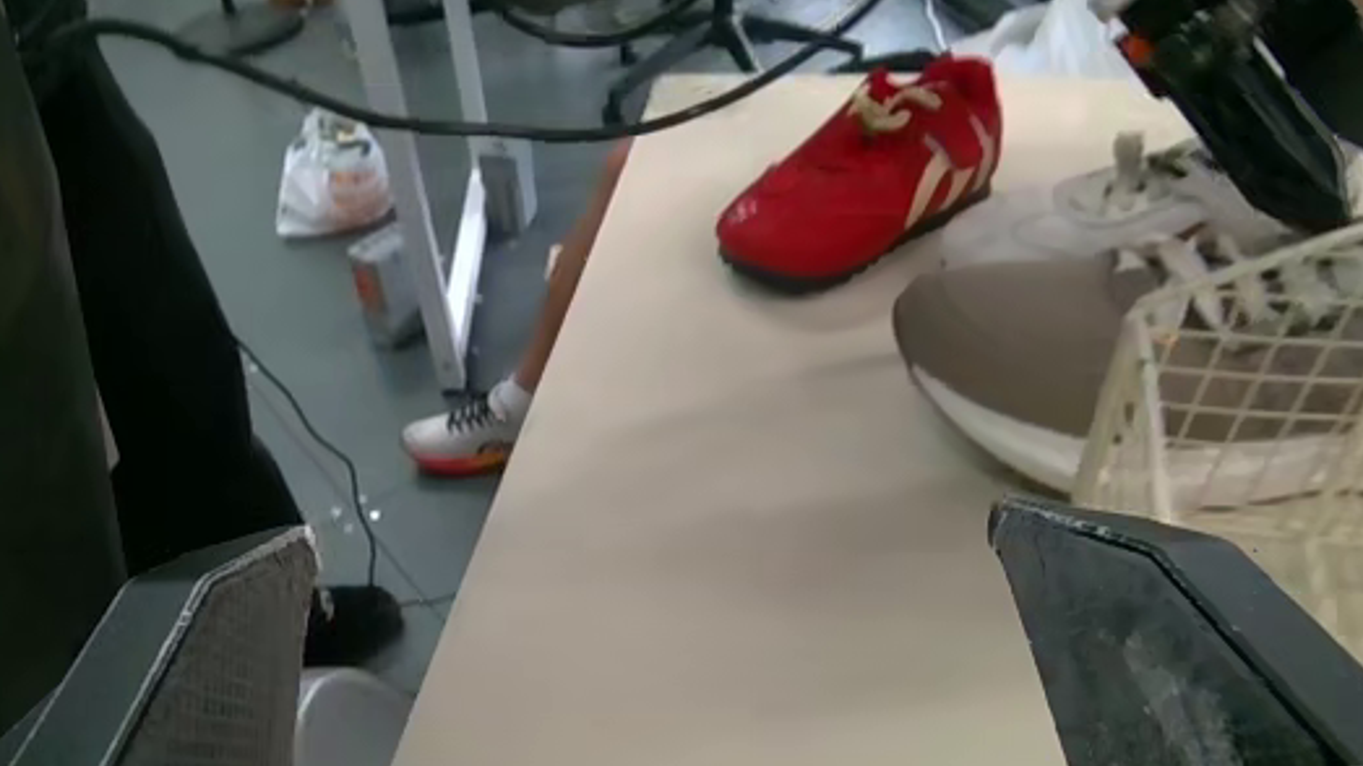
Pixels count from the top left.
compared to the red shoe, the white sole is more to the right in this shot.
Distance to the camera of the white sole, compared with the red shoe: closer.
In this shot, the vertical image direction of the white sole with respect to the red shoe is down.
